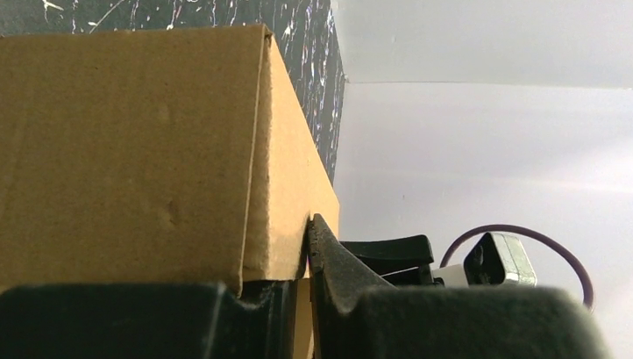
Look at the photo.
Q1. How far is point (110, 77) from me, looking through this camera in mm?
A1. Maybe 81 mm.

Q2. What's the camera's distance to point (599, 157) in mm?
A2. It's 810 mm away.

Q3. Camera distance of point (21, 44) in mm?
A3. Looks like 85 mm.

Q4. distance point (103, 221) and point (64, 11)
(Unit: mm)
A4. The distance is about 110 mm.

